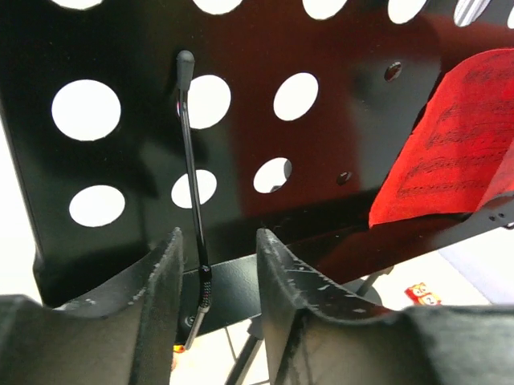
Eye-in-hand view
right shift needed to reach the red page?

Yep

Along the approach direction, how far must the gripper still advance to reach the red page? Reply in plain English.

3.7 inches forward.

